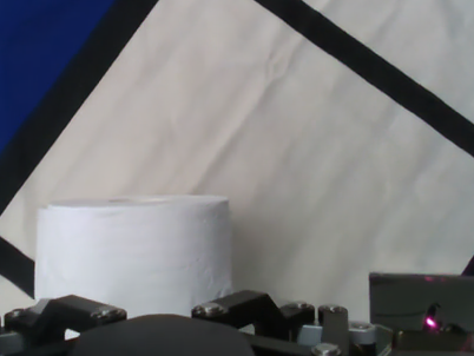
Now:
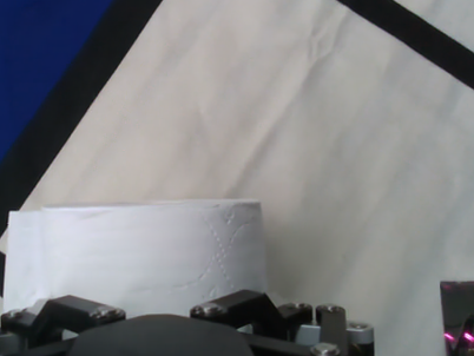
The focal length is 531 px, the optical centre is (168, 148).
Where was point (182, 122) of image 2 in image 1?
[155, 128]
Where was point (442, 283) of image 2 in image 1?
[371, 274]
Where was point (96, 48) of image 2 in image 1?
[83, 62]
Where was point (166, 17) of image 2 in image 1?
[145, 37]
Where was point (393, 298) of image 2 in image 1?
[328, 285]
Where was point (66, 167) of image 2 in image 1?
[54, 164]
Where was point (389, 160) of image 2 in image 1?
[331, 168]
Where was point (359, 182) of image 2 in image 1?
[304, 185]
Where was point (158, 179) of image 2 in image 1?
[133, 177]
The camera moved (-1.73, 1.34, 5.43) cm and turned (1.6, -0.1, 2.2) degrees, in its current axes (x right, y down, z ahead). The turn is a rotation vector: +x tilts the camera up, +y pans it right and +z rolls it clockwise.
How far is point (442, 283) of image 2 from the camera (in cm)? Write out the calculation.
Match in image 1: (371, 274)
Lens distortion: small
Without the rotation = (371, 274) rotated by (-1.6, 0.1, -2.2) degrees = (378, 282)
Parallax in x = 378 - 442 = -64 px
Pixels from centre = 378 - 168 = 210 px
Depth = (focal length × move right - pixels from centre × move ahead) / parallax = (531 × (-1.73) - 210 × 5.43) / (-64) = (-918.63 - 1140.3) / (-64) = -2058.93 / (-64) = 32.2 cm
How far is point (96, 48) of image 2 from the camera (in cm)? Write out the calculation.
Match in image 1: (83, 62)
Lens distortion: small
Without the rotation = (83, 62) rotated by (-1.6, 0.1, -2.2) degrees = (81, 80)
Parallax in y = 80 - 48 = 32 px
Pixels from centre = 80 - 148 = -68 px
Depth = (focal length × move down - pixels from centre × move ahead) / parallax = (531 × 1.34 - (-68) × 5.43) / 32 = (711.54 - (-369.24)) / 32 = 1080.78 / 32 = 33.8 cm
